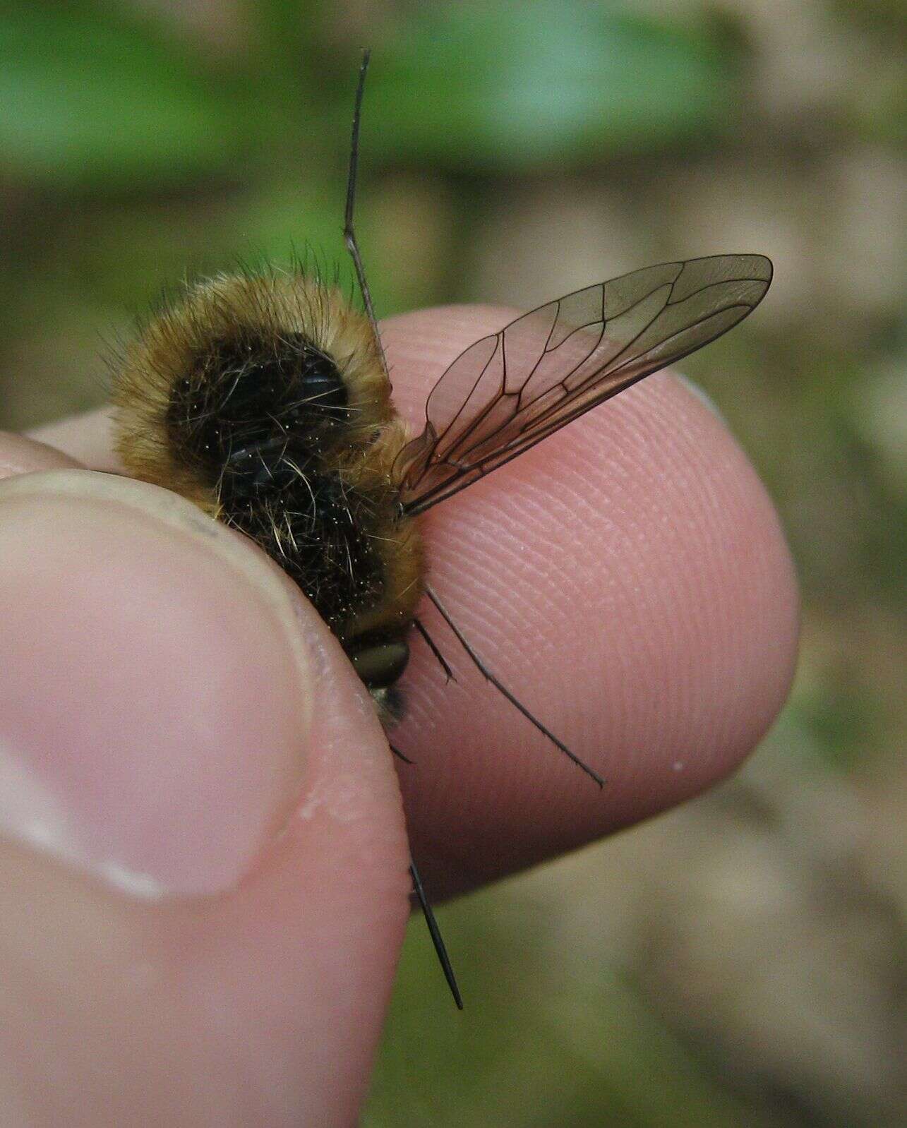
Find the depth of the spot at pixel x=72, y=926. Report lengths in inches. Approximately 1.5 in.
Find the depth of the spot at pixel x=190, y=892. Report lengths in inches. Approximately 1.6 in.
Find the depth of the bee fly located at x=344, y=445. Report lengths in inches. Approximately 1.9 in.
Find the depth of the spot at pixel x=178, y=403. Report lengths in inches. Approximately 1.9 in.
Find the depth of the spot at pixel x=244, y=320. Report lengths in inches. Approximately 2.0 in.
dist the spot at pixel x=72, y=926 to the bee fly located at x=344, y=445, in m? Approximately 0.016 m.
